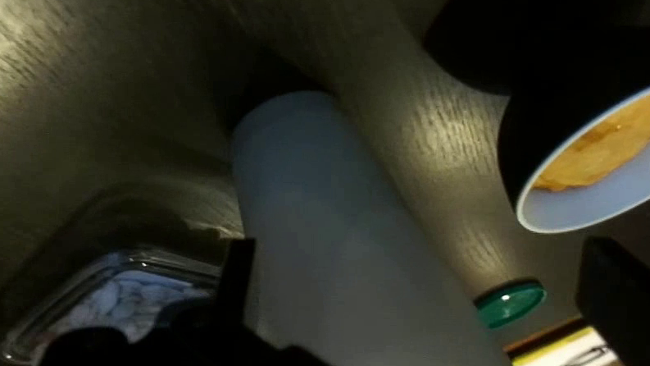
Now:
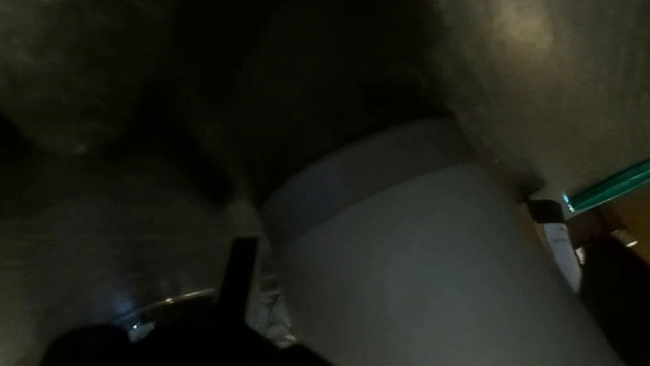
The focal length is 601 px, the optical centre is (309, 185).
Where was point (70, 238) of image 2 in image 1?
[122, 133]
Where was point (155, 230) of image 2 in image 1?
[160, 150]
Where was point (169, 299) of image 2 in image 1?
[147, 248]
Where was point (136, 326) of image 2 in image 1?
[122, 264]
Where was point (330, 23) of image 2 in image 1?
[252, 33]
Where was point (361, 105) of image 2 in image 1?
[269, 92]
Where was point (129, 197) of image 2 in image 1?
[156, 112]
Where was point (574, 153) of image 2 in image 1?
[430, 224]
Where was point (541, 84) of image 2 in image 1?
[370, 122]
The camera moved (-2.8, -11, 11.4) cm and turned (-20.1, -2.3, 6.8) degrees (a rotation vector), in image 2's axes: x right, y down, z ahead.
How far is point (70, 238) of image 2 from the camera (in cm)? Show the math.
Match in image 1: (122, 133)
Lens distortion: small
With the camera's turn undone = (122, 133) rotated by (20.1, 2.3, -6.8) degrees = (114, -69)
Disparity in y = -69 − 238 = -307 px
Pixels from centre = -69 − 185 = -254 px
Depth = (focal length × move down − pixels from centre × move ahead) / disparity = (601 × (-11) − (-254) × 11.4) / (-307) = (-6611 − (-2895.6)) / (-307) = -3715.4 / (-307) = 12.1 cm
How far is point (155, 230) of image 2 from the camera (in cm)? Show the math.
Match in image 1: (160, 150)
Lens distortion: small
With the camera's turn undone = (160, 150) rotated by (20.1, 2.3, -6.8) degrees = (158, -55)
Disparity in y = -55 − 230 = -285 px
Pixels from centre = -55 − 185 = -240 px
Depth = (focal length × move down − pixels from centre × move ahead) / disparity = (601 × (-11) − (-240) × 11.4) / (-285) = (-6611 − (-2736)) / (-285) = -3875 / (-285) = 13.6 cm
